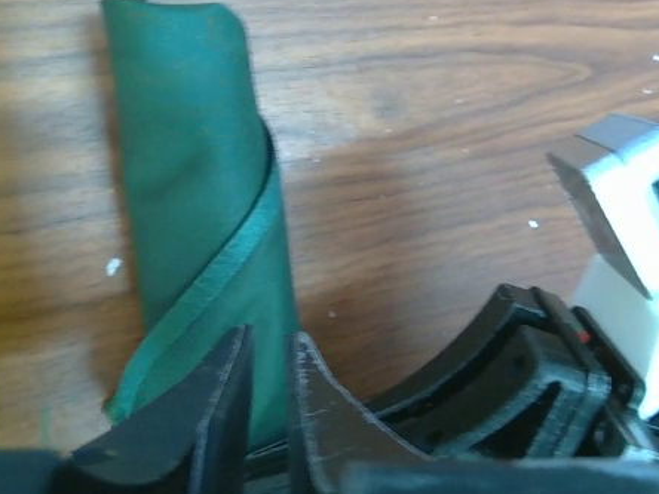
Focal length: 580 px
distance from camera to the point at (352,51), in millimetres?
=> 227 millimetres
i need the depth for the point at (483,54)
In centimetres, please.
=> 25.5 centimetres
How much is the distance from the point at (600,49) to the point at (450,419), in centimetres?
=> 21.3 centimetres
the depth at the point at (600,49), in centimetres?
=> 28.6 centimetres
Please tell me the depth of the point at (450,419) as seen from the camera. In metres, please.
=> 0.163 metres
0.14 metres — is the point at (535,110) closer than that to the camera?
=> no
